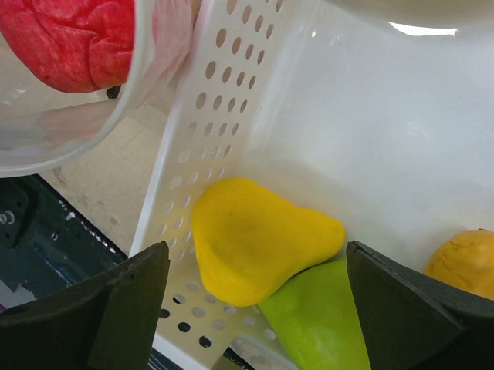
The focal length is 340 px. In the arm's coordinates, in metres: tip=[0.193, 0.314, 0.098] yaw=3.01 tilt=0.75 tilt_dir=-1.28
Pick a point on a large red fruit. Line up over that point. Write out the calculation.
Large red fruit: at (68, 36)
Spot straight below the gripper: (279, 231)
Error right in the picture ≈ -0.039 m
Error up in the picture ≈ 0.078 m
Picture right, in the arm's axes = (cos(yaw), sin(yaw)) = (cos(3.01), sin(3.01)) = (-0.991, 0.131)
Picture up, in the arm's axes = (-sin(yaw), cos(yaw)) = (-0.131, -0.991)
Move = error right × picture right + error up × picture up = -0.039 × (-0.991, 0.131) + 0.078 × (-0.131, -0.991) = (0.028, -0.082) m
New position = tip + move = (0.193, 0.314) + (0.028, -0.082) = (0.221, 0.232) m
Length of the move = √(0.028² + (-0.082)²) = 0.087 m
Lined up already (within 0.02 m)? 0.087 ≥ 0.02, so no
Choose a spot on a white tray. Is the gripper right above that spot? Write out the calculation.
White tray: at (406, 123)
Spot straight below the gripper: (279, 231)
Error right in the picture ≈ 0.061 m
Error up in the picture ≈ 0.057 m
Picture right, in the arm's axes = (cos(yaw), sin(yaw)) = (cos(3.01), sin(3.01)) = (-0.991, 0.131)
Picture up, in the arm's axes = (-sin(yaw), cos(yaw)) = (-0.131, -0.991)
Move = error right × picture right + error up × picture up = 0.061 × (-0.991, 0.131) + 0.057 × (-0.131, -0.991) = (-0.068, -0.048) m
New position = tip + move = (0.193, 0.314) + (-0.068, -0.048) = (0.125, 0.266) m
Length of the move = √((-0.068)² + (-0.048)²) = 0.083 m
Lined up (within 0.02 m)? 0.083 ≥ 0.02, so no
